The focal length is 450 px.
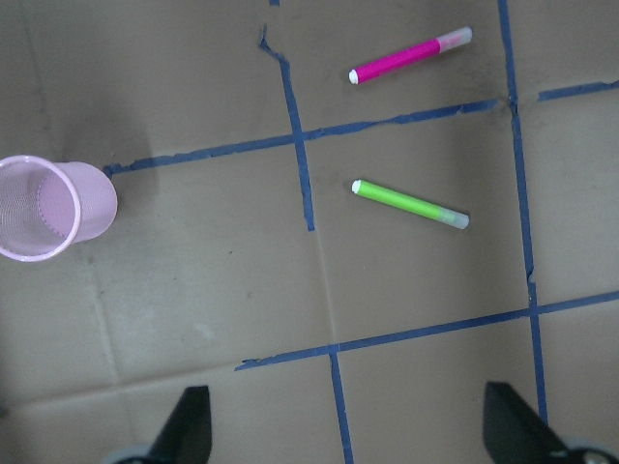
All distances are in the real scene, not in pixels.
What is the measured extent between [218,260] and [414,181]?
0.774ft

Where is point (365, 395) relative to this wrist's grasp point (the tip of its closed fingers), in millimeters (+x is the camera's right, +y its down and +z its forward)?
(48, 135, 363)

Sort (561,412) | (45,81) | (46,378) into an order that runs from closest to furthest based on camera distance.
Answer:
(45,81) < (46,378) < (561,412)

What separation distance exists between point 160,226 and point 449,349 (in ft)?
1.173

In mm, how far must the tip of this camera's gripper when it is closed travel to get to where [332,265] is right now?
346

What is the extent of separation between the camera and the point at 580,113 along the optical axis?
1.642 ft

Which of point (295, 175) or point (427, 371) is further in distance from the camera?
point (427, 371)

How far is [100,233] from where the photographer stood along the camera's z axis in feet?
1.527

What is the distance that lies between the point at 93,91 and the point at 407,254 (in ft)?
1.261

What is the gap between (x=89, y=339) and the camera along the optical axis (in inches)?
19.64

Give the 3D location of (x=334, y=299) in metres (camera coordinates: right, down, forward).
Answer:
(0.022, 0.080, 0.509)

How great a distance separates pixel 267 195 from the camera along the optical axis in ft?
1.614

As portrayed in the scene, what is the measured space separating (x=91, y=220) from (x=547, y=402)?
54.9cm

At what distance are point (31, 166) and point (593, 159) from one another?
0.587 meters

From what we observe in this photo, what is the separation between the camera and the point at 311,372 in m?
0.513

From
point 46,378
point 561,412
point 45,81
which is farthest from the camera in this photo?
point 561,412

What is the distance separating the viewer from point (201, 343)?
50.7 cm

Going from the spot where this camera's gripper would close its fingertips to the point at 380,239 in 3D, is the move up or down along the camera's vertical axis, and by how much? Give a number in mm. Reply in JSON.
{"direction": "up", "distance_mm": 49}

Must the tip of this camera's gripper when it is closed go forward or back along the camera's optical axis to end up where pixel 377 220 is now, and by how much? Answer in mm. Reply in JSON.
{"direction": "forward", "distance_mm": 342}

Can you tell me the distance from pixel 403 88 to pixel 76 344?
461mm

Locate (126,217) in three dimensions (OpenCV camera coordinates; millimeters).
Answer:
(-206, -12, 487)

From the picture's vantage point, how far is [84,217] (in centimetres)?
41.4

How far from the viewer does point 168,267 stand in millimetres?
496

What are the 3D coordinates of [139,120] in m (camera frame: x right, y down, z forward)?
(-0.187, -0.117, 0.478)

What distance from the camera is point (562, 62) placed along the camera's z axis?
0.495 meters
